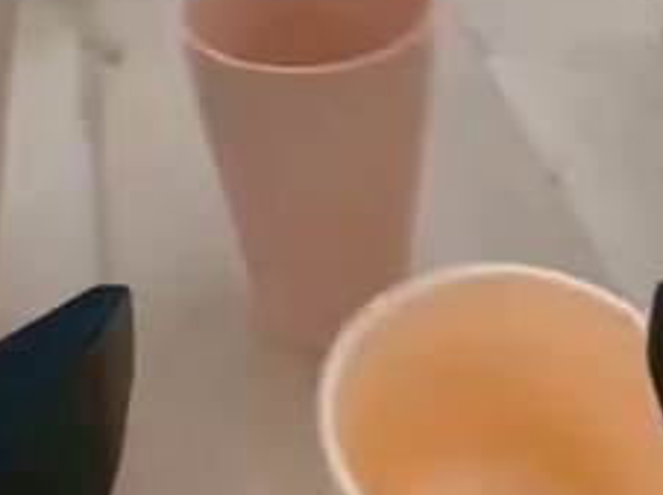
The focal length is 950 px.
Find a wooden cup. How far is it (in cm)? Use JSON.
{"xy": [309, 10], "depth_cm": 31.4}
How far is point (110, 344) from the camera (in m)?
0.095
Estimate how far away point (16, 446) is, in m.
0.073
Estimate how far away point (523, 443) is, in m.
0.273
